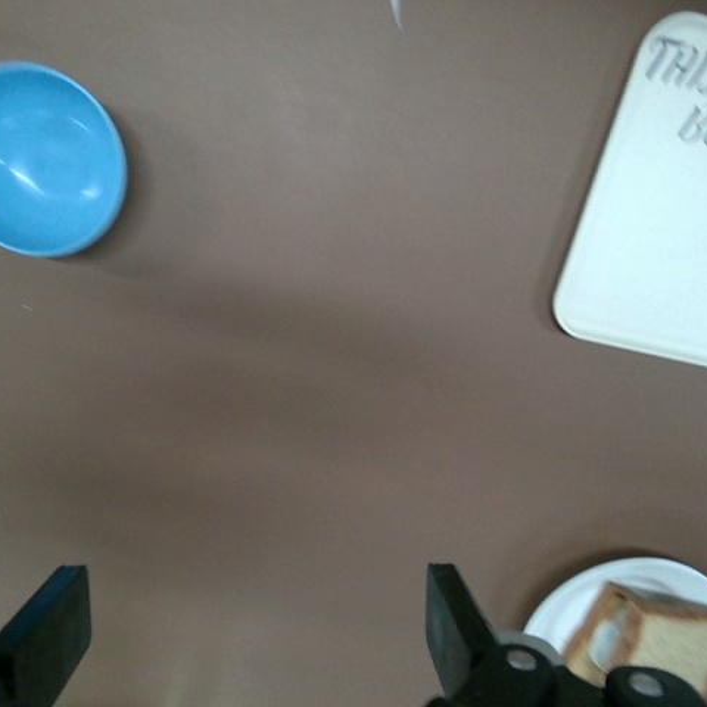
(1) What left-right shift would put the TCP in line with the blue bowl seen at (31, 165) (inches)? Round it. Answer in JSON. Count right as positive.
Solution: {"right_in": -8}
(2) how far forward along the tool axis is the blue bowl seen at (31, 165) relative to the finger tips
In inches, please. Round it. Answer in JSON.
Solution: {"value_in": 12}
